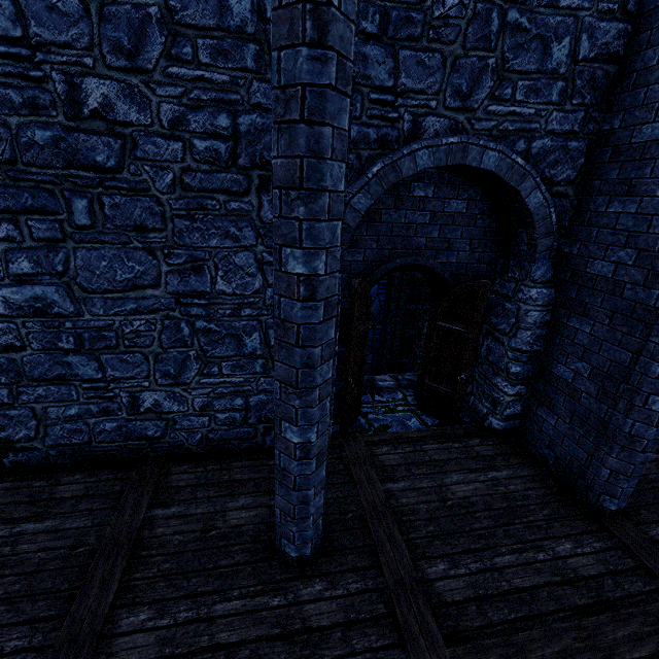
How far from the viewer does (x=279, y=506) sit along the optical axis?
3324 mm

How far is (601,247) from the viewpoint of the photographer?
416cm

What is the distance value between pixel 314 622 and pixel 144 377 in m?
3.35

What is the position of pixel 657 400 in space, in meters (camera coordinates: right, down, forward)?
(3.64, 0.78, 3.66)

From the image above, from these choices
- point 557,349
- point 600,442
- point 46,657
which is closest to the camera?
point 46,657

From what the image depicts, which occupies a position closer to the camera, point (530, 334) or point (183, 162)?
point (183, 162)

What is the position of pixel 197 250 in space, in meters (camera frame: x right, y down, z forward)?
(-1.55, -0.92, 3.86)

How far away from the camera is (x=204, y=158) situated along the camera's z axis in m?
3.53

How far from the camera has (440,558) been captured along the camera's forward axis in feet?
12.1

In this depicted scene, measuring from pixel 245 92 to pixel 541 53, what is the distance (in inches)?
131

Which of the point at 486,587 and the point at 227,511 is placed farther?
the point at 227,511

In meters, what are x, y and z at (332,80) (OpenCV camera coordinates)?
(0.02, -1.47, 1.94)

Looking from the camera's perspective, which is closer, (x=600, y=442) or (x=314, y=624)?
(x=314, y=624)

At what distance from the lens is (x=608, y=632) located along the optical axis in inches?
122

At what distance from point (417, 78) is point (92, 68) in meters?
3.24

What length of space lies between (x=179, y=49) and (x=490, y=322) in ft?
18.0

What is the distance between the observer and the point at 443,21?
11.3 ft

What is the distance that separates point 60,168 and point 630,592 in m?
7.36

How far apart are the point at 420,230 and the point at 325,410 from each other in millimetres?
3275

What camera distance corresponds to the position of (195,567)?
3449 millimetres

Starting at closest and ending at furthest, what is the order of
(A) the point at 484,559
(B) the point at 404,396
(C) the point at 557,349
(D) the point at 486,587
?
1. (D) the point at 486,587
2. (A) the point at 484,559
3. (C) the point at 557,349
4. (B) the point at 404,396

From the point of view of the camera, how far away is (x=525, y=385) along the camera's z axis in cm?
528

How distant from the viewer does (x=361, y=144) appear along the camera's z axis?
3.74 m
